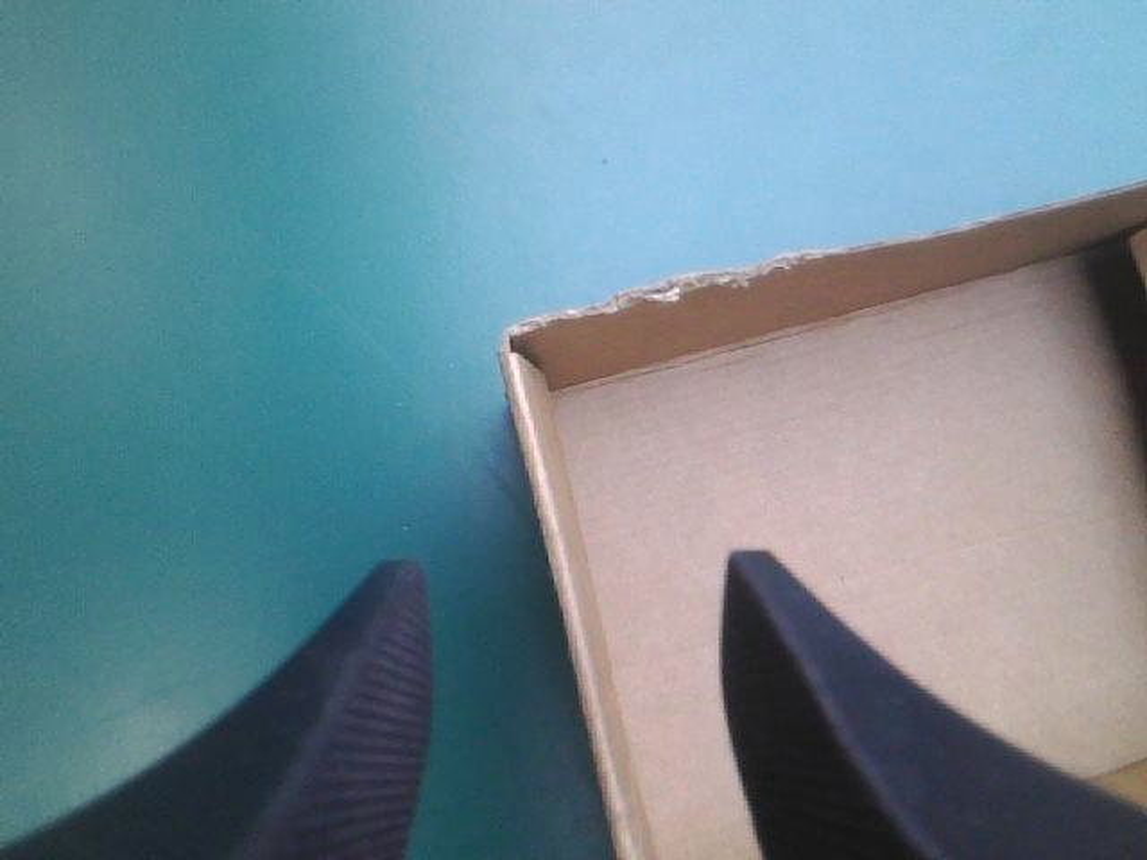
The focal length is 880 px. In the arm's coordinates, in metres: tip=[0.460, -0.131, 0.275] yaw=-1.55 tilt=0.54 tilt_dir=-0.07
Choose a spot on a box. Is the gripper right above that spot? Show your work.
Box: pixel (861, 466)
Where the gripper would land: (545, 569)
Error right in the image: about 0.113 m
Error up in the image: about 0.033 m
Image right, in the arm's axes = (cos(yaw), sin(yaw)) = (cos(-1.55), sin(-1.55)) = (0.021, -1.000)
Image up, in the arm's axes = (-sin(yaw), cos(yaw)) = (1.000, 0.021)
Move = error right * image right + error up * image up = 0.113 * (0.021, -1.000) + 0.033 * (1.000, 0.021) = (0.035, -0.112) m
Target = tip + move = (0.460, -0.131) + (0.035, -0.112) = (0.495, -0.243) m
Distance to move = sqrt(0.035^2 + (-0.112)^2) = 0.117 m
Lined up (within 0.02 m)? 0.117 >= 0.02, so no
